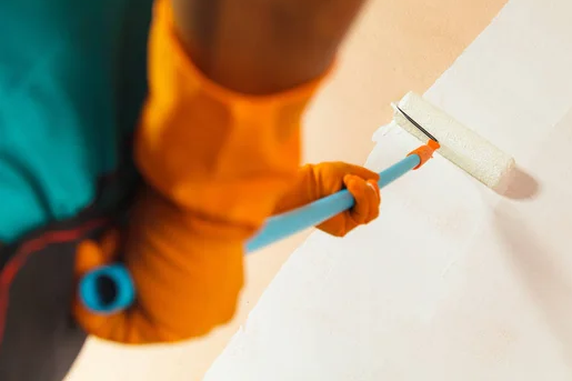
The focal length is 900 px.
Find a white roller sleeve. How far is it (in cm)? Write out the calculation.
Location: (455, 140)
Edges: (400, 101), (505, 174)
Size in pixels = sqrt((505 - 400)^2 + (174 - 101)^2) = 128 px
Real size ≈ 17.5 cm
Distance from the camera = focal length * real size / size in pixels = 900 * 17.5 / 128 = 123.0 cm
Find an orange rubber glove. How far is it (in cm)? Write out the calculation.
Location: (193, 194)
Edges: (153, 341), (223, 88)
Size in pixels = sqrt((223 - 153)^2 + (341 - 88)^2) = 263 px
Real size ≈ 19.9 cm
Distance from the camera = focal length * real size / size in pixels = 900 * 19.9 / 263 = 68.1 cm
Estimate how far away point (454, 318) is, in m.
1.20
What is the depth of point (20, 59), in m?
0.67
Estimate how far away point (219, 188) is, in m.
0.68
